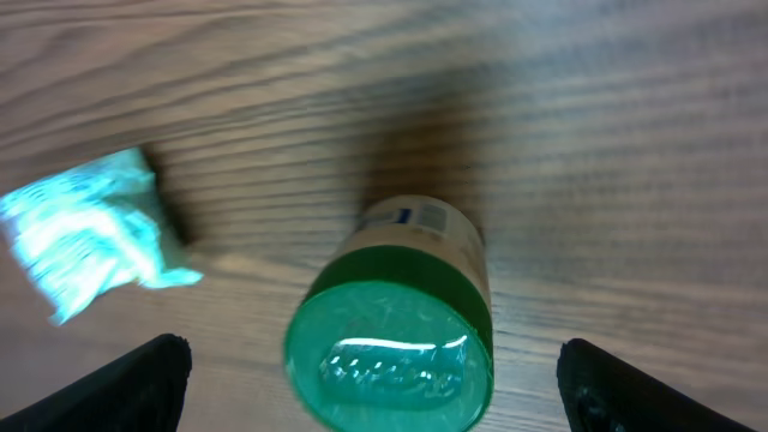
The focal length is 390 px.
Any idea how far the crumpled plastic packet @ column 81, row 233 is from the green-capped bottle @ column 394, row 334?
Close to 17.2 centimetres.

